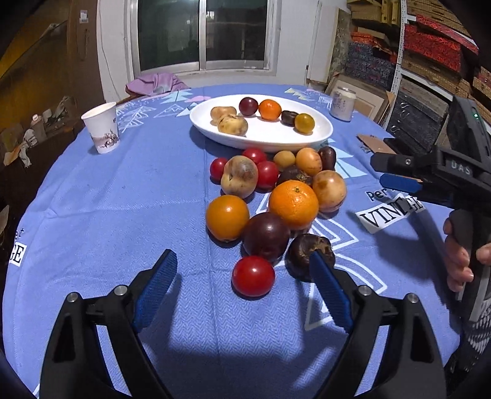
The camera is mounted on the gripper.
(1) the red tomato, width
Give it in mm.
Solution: 30
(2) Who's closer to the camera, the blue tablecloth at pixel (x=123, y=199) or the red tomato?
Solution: red tomato
